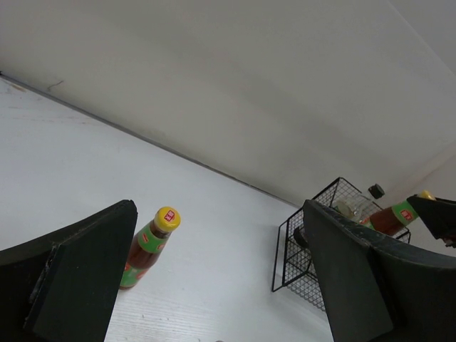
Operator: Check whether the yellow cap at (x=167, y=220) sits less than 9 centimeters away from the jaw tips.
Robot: no
